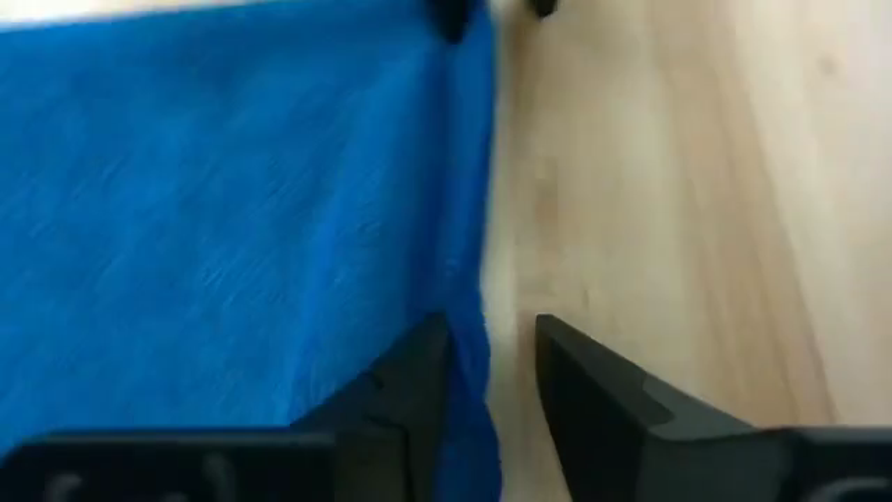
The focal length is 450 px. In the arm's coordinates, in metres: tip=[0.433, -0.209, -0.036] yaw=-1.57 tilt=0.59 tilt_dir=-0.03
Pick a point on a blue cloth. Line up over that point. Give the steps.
Blue cloth: pixel (245, 144)
Where the gripper would land: (491, 333)
Offset right in the picture ≈ -0.067 m
Offset up in the picture ≈ 0.053 m
Picture right, in the arm's axes = (cos(yaw), sin(yaw)) = (cos(-1.57), sin(-1.57)) = (0.001, -1.000)
Picture up, in the arm's axes = (-sin(yaw), cos(yaw)) = (1.000, 0.001)
Move = offset right * picture right + offset up * picture up = -0.067 * (0.001, -1.000) + 0.053 * (1.000, 0.001) = (0.053, 0.067) m
Target = tip + move = (0.433, -0.209) + (0.053, 0.067) = (0.486, -0.142) m
Length of the move = sqrt(0.053^2 + 0.067^2) = 0.085 m
Lined up already (within 0.02 m)? 0.085 >= 0.02, so no
